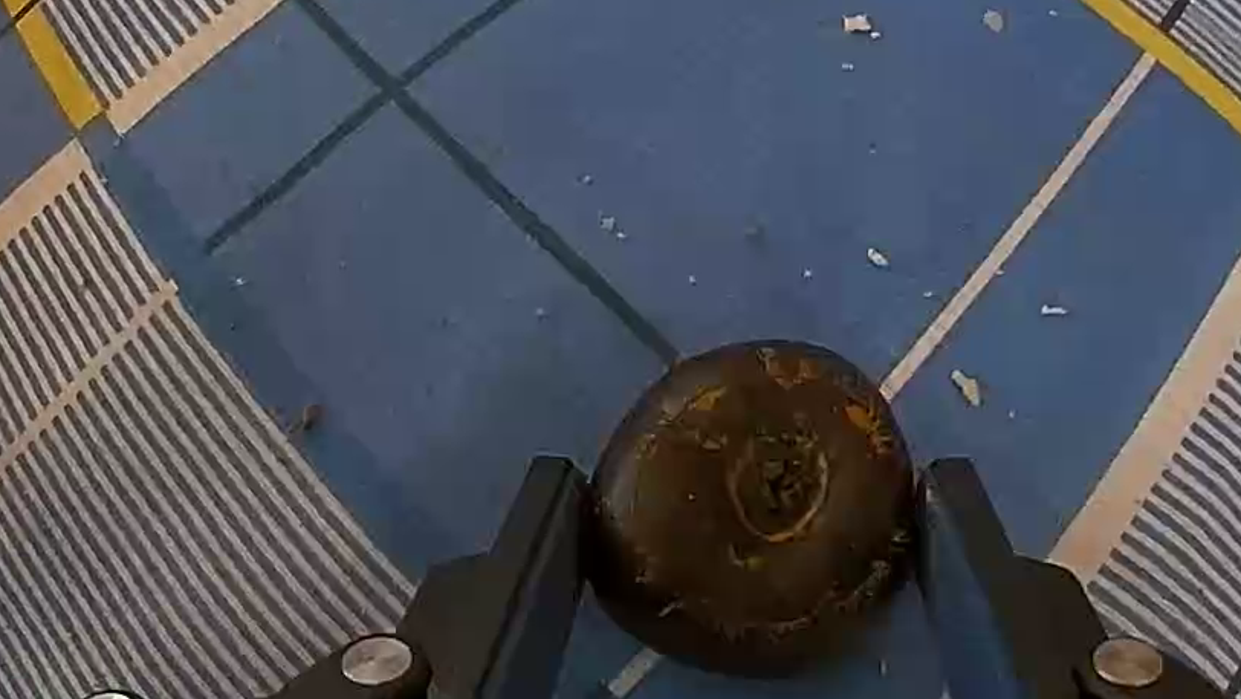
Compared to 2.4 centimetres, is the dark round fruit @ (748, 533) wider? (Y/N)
Y
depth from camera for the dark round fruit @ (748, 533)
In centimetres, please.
10.6
